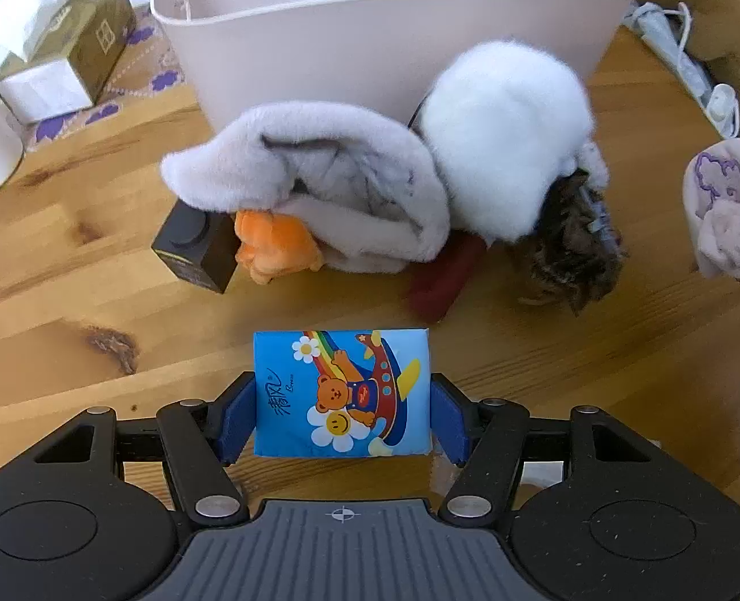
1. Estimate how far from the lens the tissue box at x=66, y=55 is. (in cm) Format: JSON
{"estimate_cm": 21.9}
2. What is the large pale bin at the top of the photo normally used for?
storing things
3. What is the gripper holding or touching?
a blue packet with a cartoon bear
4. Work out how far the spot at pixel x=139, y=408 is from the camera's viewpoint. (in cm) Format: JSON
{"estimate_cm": 20.5}
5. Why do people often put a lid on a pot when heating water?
A lid keeps heat in so the water boils sooner.
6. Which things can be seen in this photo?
A wooden surface, a pale bin, a small black box, a blue packet, a fluffy white item, a soft grey item, a small orange item, a dark red item and a black gripper are in view.
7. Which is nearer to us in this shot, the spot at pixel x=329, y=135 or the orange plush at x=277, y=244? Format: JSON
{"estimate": "spot at pixel x=329, y=135"}
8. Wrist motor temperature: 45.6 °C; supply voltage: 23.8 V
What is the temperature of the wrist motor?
The wrist motor temperature is 45.6 °C.
